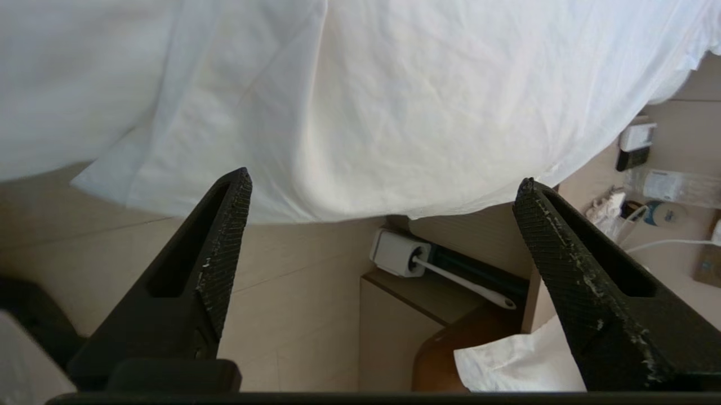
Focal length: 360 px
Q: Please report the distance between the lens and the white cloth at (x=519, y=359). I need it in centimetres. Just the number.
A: 64.3
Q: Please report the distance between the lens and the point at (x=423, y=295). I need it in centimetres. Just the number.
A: 102.0
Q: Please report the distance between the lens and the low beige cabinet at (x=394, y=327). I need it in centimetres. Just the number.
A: 105.2
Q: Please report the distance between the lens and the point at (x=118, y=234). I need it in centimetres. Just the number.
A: 65.2
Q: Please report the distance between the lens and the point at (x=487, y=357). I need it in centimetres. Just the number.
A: 63.7
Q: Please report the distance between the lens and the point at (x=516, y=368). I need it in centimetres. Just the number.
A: 62.5
